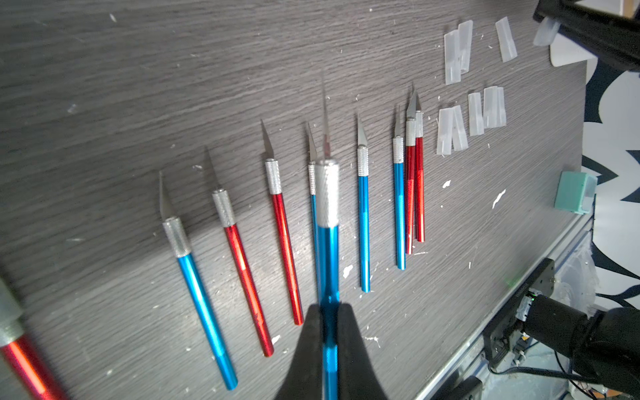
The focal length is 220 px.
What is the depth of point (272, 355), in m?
0.163
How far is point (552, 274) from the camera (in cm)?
38.5
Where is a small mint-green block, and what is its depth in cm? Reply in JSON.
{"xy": [575, 192], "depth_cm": 35.7}
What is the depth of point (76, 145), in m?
0.100
